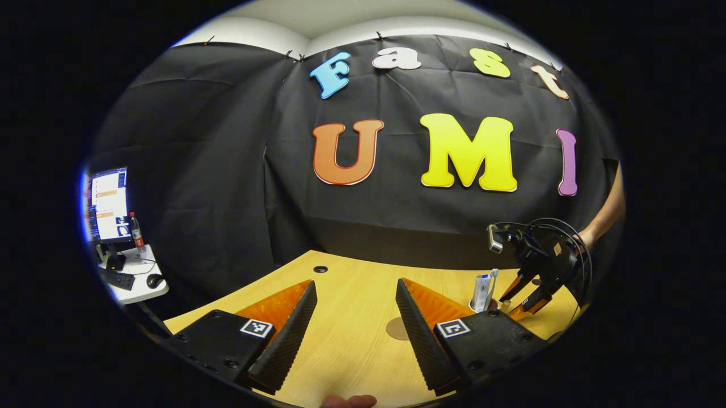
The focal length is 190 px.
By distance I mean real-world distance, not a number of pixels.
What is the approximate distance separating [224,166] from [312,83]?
611 millimetres

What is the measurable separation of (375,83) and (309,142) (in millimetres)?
409

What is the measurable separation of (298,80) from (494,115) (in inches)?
35.77

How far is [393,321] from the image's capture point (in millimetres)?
338

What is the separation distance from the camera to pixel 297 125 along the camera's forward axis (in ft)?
2.264

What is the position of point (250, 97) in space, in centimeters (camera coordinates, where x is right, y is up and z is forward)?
(-52.8, 60.7, 58.0)

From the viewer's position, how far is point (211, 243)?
0.571 metres

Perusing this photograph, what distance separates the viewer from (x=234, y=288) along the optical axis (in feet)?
2.114

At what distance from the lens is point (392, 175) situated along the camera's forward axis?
60.9 cm

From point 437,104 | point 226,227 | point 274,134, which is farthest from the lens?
point 274,134

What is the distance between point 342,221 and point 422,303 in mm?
586

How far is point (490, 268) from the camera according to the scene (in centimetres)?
51.9

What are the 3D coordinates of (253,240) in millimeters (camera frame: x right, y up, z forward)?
(-497, -164, 724)

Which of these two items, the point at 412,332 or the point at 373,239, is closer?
the point at 412,332

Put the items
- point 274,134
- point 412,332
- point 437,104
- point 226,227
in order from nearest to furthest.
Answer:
point 412,332 → point 437,104 → point 226,227 → point 274,134

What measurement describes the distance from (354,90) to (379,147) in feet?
1.086

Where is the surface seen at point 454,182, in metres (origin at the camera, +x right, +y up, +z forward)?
(0.310, 0.101, 0.541)

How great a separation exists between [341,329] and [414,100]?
0.829 meters

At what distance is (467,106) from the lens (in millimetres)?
470

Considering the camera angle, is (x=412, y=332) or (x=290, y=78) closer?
(x=412, y=332)

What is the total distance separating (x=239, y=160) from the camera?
63.4 centimetres

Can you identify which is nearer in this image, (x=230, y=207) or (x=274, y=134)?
(x=230, y=207)

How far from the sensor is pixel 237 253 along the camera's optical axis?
2.176 feet
